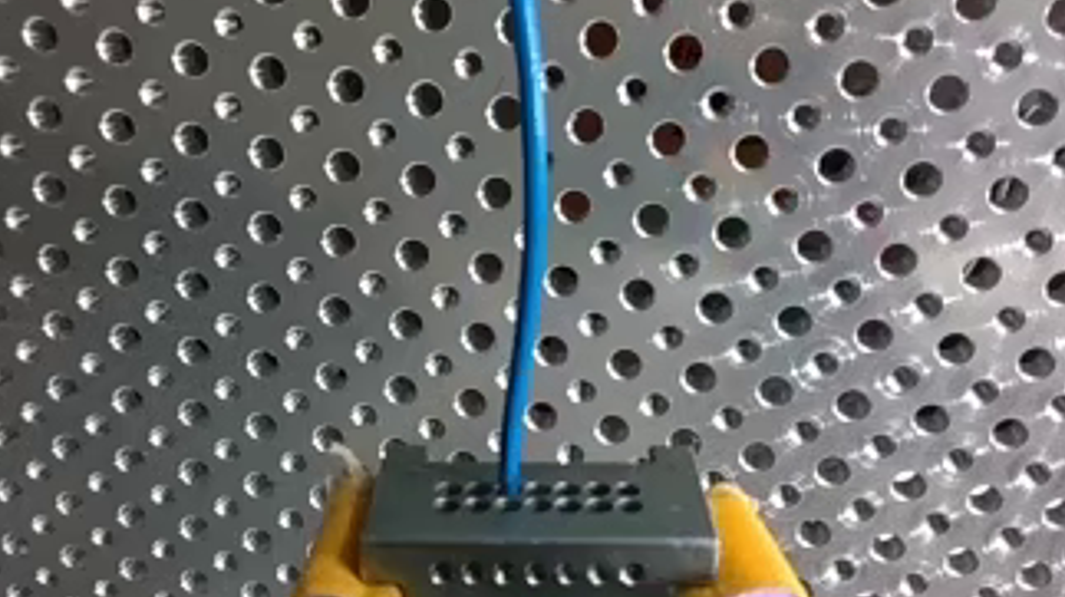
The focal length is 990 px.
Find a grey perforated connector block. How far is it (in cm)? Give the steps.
Pixel: (575, 549)
Endpoints: (367, 534), (713, 534)
Size in the image = 713 - 367 = 346 px
Real size: about 4.1 cm
Depth = focal length * real size / size in the image = 990 * 4.1 / 346 = 11.7 cm
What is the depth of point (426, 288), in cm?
26.5
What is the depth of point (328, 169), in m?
0.26
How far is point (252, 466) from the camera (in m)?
0.29
